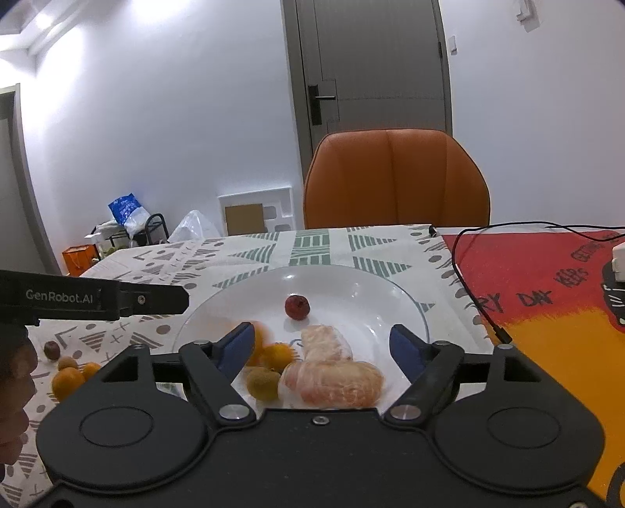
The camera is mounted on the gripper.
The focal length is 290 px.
Between the plate at x=406, y=309 and the spot at x=511, y=287, the one that comes first in depth is the plate at x=406, y=309.
The straight-line distance between the spot at x=238, y=341 and the plate at x=406, y=309 is 161 mm.
Subtracting the depth of the spot at x=238, y=341 from that of the spot at x=433, y=18 gives 1034 mm.
Comparing the spot at x=185, y=253 with the spot at x=395, y=79, the object at greater depth is the spot at x=395, y=79.
Out of the spot at x=454, y=78 and the spot at x=179, y=257, closest to the camera is the spot at x=179, y=257.
